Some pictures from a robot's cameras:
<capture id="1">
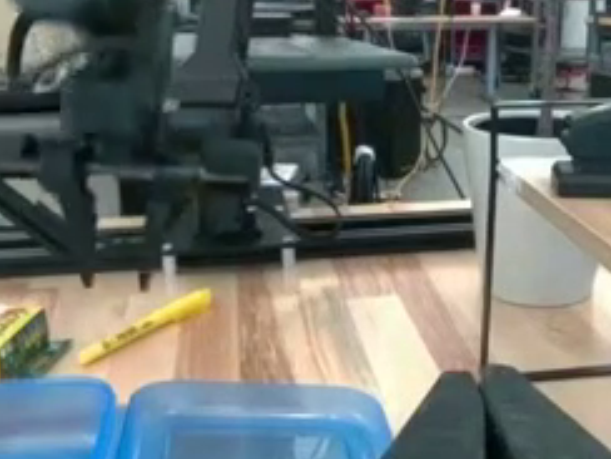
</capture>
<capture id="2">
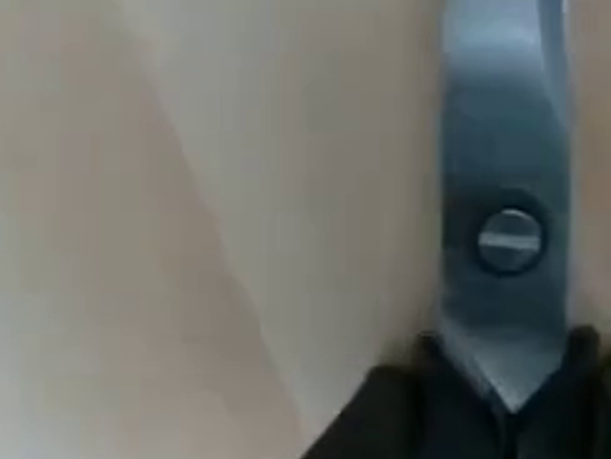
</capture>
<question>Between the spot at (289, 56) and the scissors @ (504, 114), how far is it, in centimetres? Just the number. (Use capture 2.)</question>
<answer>2.3</answer>
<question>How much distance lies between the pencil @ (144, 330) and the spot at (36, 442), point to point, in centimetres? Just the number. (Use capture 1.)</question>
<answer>17.6</answer>
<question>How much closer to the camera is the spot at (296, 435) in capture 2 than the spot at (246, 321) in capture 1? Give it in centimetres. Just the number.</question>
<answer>56.8</answer>
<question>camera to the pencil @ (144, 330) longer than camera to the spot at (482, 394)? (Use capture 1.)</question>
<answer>yes</answer>
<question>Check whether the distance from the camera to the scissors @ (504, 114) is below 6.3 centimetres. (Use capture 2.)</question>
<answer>no</answer>
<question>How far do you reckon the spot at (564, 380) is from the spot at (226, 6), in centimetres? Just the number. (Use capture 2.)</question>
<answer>5.7</answer>
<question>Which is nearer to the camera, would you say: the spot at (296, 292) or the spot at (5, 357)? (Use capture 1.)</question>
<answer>spot at (5, 357)</answer>
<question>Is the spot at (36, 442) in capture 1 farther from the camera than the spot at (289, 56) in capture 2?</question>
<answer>yes</answer>
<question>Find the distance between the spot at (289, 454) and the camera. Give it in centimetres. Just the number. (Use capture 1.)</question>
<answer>45.0</answer>
